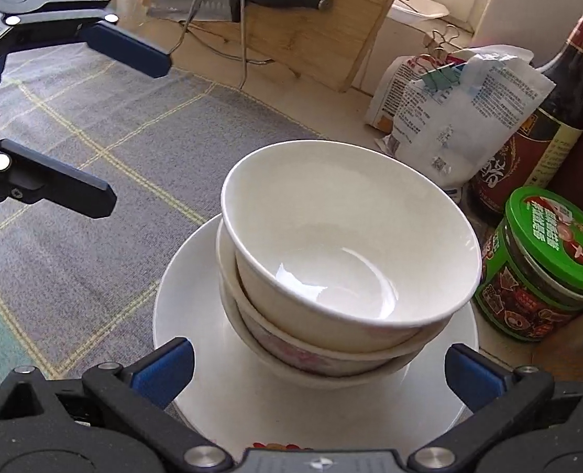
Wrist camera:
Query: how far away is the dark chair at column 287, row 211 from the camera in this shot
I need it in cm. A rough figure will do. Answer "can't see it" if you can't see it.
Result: can't see it
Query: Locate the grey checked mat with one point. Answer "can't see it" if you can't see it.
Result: column 146, row 165
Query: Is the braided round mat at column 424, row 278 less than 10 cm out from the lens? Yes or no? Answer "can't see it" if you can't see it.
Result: can't see it
